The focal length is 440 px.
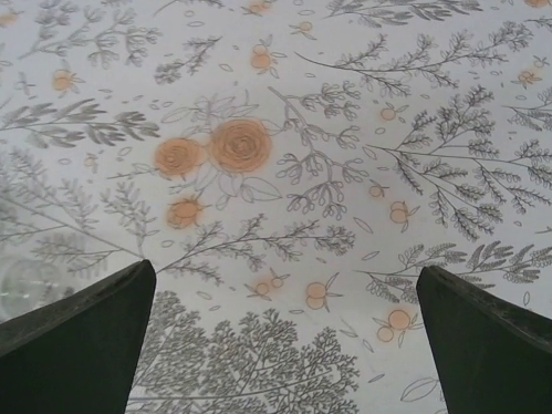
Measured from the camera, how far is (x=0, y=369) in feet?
0.23

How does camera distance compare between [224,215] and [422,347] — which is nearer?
[422,347]

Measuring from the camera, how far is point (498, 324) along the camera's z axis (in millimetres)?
91

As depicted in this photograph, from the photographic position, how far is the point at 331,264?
0.813 ft

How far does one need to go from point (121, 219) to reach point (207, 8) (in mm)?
168

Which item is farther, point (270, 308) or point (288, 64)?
point (288, 64)

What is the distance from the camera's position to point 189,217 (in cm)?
26.4

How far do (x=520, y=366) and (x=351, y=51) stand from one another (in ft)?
0.84

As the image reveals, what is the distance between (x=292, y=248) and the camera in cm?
25.3

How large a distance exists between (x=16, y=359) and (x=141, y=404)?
174mm

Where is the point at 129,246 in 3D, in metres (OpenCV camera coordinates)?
(-0.087, 0.023, 0.261)

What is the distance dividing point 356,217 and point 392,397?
0.10 m

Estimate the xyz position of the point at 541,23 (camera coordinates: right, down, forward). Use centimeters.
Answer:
(18.4, -12.7, 29.6)

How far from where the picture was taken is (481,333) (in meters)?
0.10

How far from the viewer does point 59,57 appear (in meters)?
0.32

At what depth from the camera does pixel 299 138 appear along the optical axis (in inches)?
10.94

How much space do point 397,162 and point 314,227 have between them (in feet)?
0.22

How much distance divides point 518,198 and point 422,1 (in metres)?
0.16

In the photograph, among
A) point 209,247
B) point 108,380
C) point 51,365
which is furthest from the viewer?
point 209,247

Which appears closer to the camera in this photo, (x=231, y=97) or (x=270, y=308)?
(x=270, y=308)

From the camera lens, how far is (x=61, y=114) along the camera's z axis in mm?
297

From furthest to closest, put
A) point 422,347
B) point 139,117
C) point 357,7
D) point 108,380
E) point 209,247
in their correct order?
point 357,7 > point 139,117 > point 209,247 > point 422,347 > point 108,380

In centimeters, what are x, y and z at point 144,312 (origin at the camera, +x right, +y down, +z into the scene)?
(-4.3, 3.4, 14.2)
